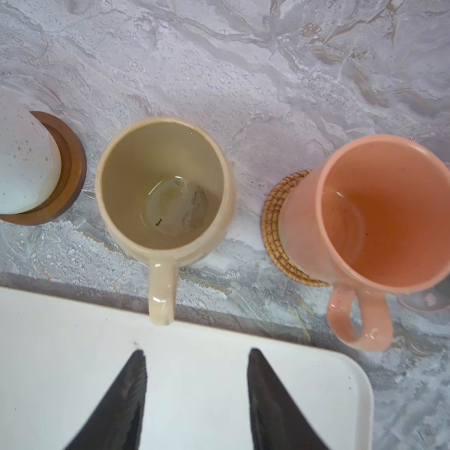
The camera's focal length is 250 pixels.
The three-part move needed to put the fingertips on the coaster at <70, 164> is 12.2 centimetres to the left, 2.0 centimetres up and 18.9 centimetres forward.
